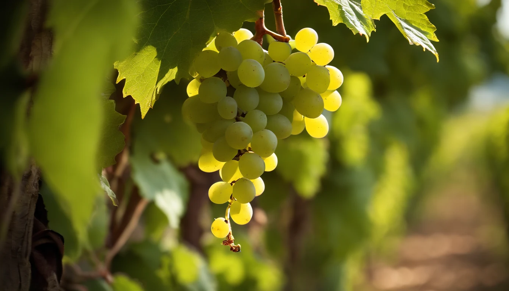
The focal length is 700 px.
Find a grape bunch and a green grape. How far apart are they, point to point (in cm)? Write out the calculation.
Grape bunch: at (255, 110), depth ≈ 47.4 cm
Green grape: at (199, 110), depth ≈ 48.4 cm
Difference in the image plane ≈ 3.9 cm
Depth difference = 48.4 - 47.4 = 1.0 cm
Distance = √(difference in the image plane² + depth difference²) = √(3.9² + 1.0²) = 4.0 cm
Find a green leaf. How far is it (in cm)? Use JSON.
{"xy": [110, 134], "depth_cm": 47.3}
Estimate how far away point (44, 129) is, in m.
0.342
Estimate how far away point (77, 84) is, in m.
0.338
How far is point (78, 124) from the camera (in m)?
0.336
